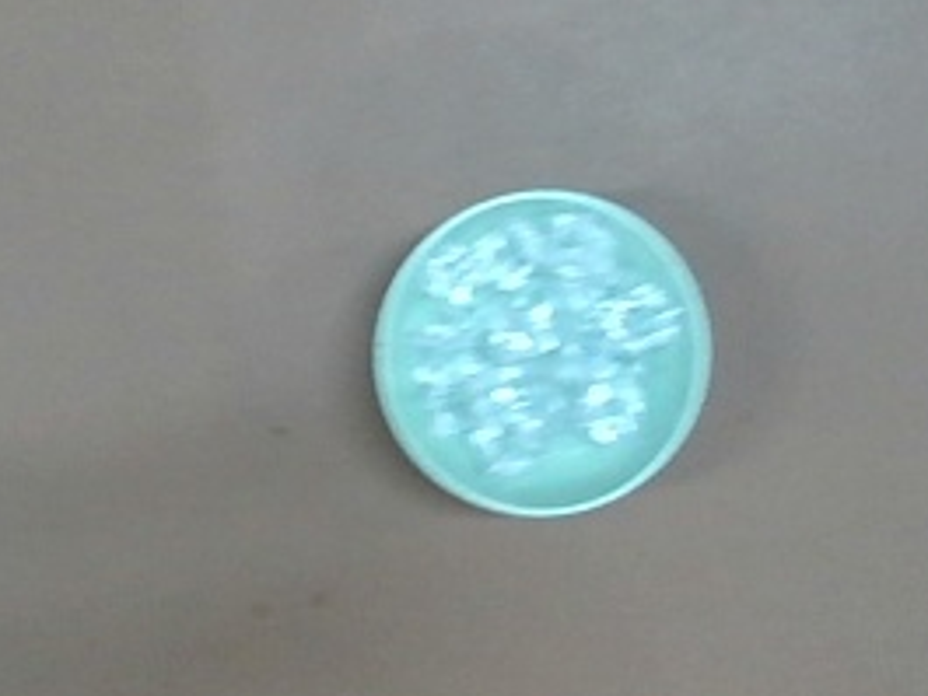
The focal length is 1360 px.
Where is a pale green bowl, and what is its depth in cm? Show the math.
Position in the image: (579, 477)
Endpoints: (376, 353), (709, 353)
Span in the image = 709 - 376 = 333 px
Physical span ≈ 13.8 cm
Distance from the camera = focal length * physical span / span in the image = 1360 * 13.8 / 333 = 56.4 cm
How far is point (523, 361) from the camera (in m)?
0.57
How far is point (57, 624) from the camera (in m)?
0.62
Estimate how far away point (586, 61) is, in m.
0.59
